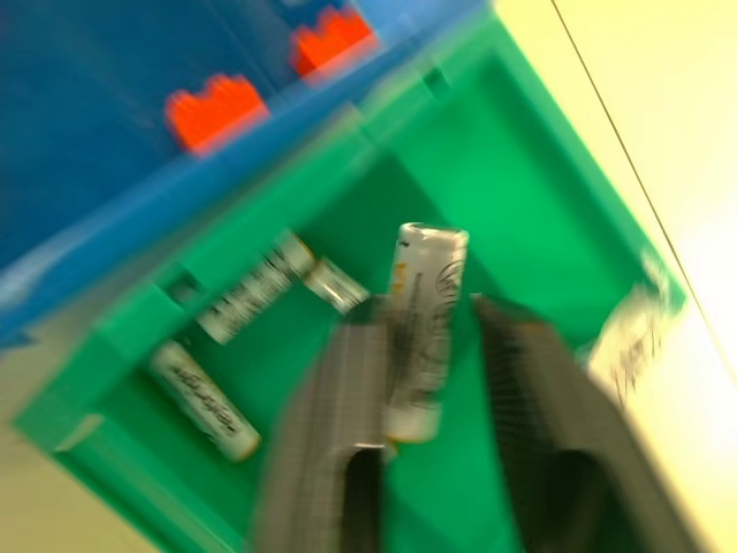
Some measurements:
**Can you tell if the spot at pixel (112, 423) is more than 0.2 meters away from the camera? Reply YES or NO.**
NO

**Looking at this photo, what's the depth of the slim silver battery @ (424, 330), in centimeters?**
Roughly 9.9 centimeters

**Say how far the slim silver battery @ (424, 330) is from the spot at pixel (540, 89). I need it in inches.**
Roughly 3.5 inches

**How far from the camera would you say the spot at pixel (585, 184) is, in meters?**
Roughly 0.144 meters

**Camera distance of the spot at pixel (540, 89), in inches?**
Roughly 5.4 inches

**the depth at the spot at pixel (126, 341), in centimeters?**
Roughly 9.6 centimeters

